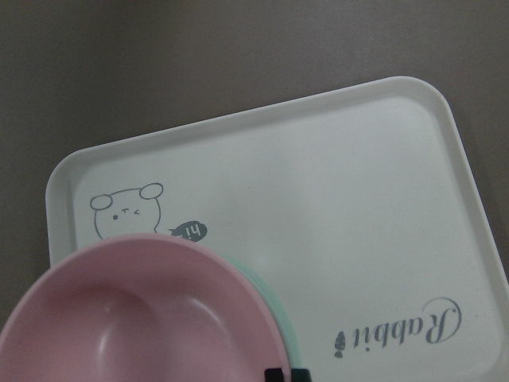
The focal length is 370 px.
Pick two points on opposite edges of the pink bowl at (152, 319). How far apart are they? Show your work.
Actual span ≈ 12.7 cm
Opposite edges: (15, 308), (267, 308)
Apparent span = 267 - 15 = 252 px
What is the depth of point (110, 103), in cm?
30.7
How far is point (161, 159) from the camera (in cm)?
29.0
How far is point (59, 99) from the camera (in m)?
0.314
